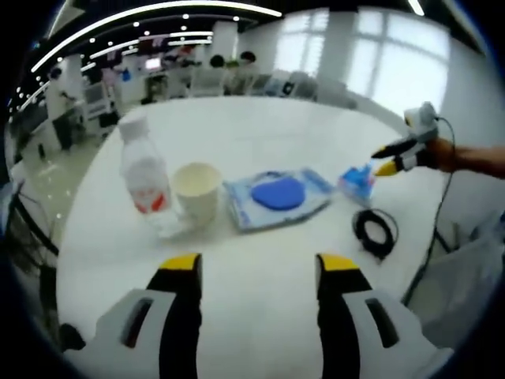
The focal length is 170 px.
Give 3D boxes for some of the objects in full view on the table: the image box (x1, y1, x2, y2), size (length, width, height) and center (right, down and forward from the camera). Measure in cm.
- beige paper cup: [173, 163, 222, 227], [6.2, 6.0, 8.0], [-7.7, 1.5, 23.8] cm

